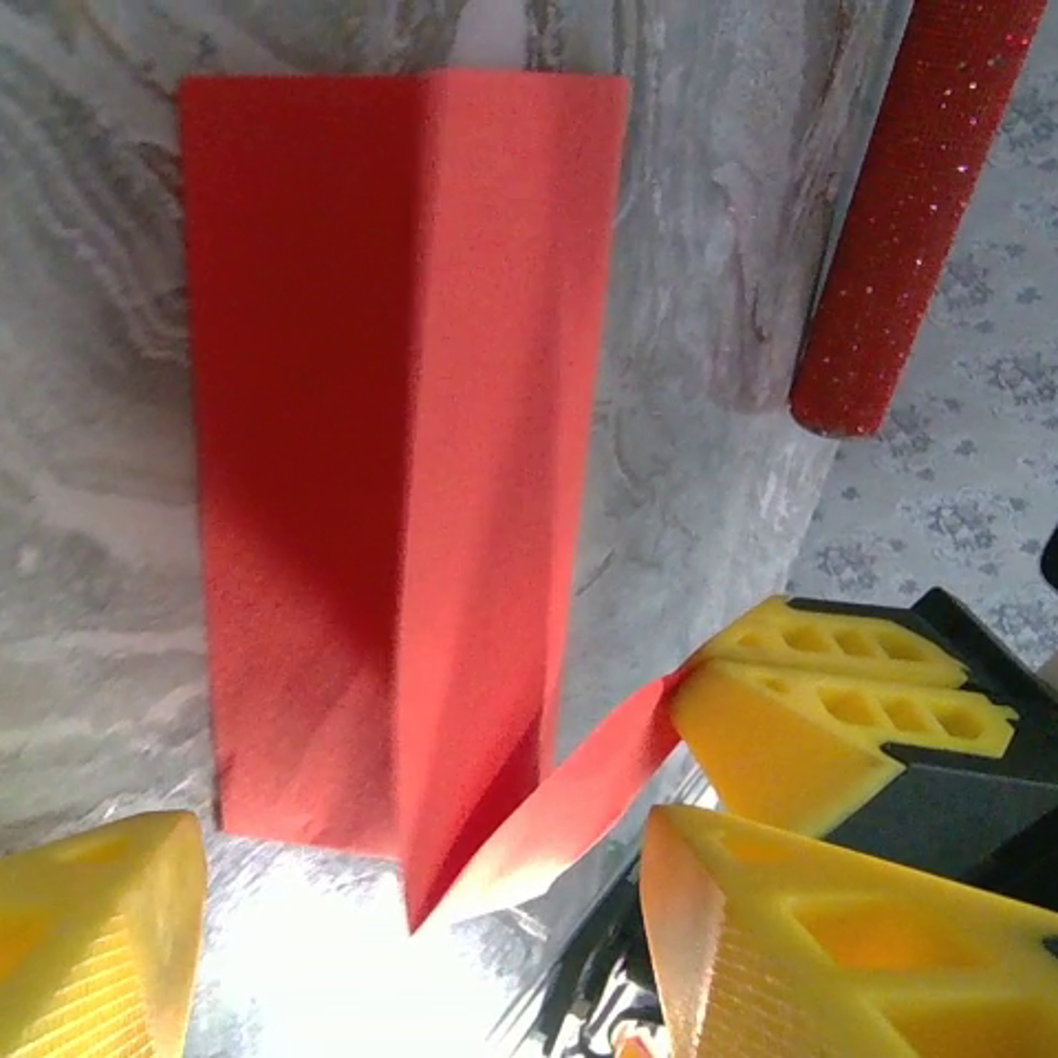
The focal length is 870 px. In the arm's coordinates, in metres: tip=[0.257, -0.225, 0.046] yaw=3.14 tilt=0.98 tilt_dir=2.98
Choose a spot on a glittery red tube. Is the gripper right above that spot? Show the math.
Glittery red tube: at (962, 54)
Spot straight below the gripper: (187, 719)
Error right in the picture ≈ 0.324 m
Error up in the picture ≈ 0.055 m
Picture right, in the arm's axes = (cos(yaw), sin(yaw)) = (cos(3.14), sin(3.14)) = (-1.000, 0.002)
Picture up, in the arm's axes = (-sin(yaw), cos(yaw)) = (-0.002, -1.000)
Move = error right × picture right + error up × picture up = 0.324 × (-1.000, 0.002) + 0.055 × (-0.002, -1.000) = (-0.324, -0.054) m
Target = tip + move = (0.257, -0.225) + (-0.324, -0.054) = (-0.067, -0.279) m
Length of the move = √((-0.324)² + (-0.054)²) = 0.328 m
Lined up (within 0.02 m)? 0.328 ≥ 0.02, so no
